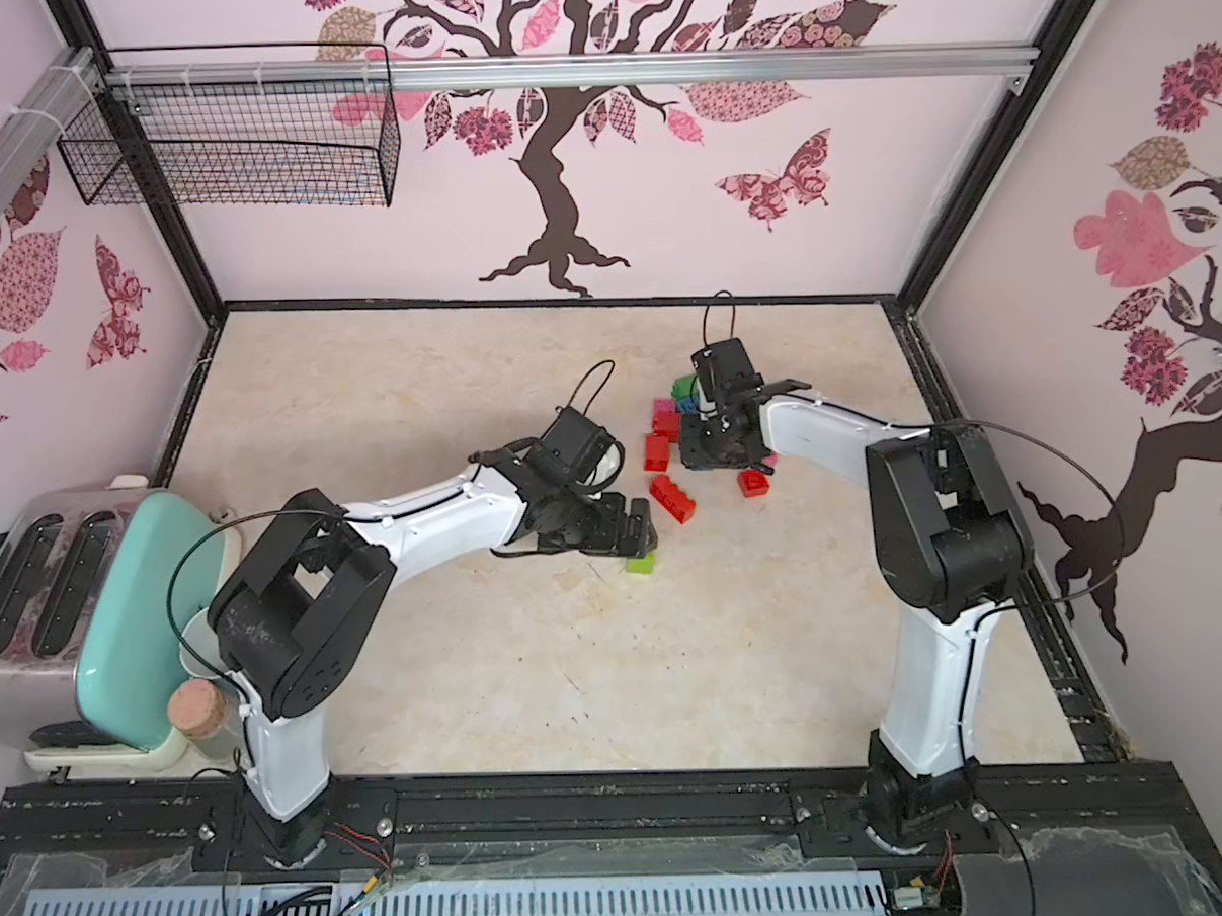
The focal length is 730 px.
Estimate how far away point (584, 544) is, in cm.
80.4
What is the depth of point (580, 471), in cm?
74.2
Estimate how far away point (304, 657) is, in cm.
47.4
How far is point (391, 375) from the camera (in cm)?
114.2
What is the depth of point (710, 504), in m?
0.999
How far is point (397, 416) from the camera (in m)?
1.094
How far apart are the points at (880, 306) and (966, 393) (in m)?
0.195
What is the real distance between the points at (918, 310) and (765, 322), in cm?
28.2
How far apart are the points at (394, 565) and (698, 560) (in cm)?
55.6
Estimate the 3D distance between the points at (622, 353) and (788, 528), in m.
0.364
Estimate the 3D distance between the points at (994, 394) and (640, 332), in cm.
56.2
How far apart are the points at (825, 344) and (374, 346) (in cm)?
72.9
